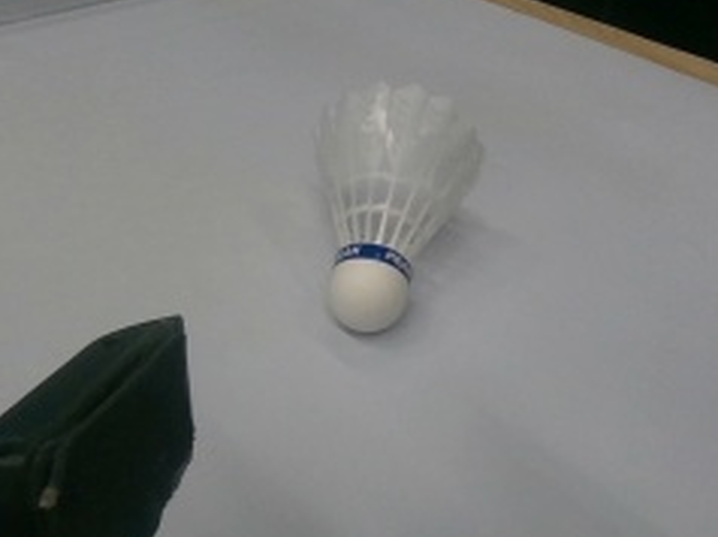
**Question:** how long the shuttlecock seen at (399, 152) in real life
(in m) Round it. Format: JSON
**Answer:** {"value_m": 0.07}

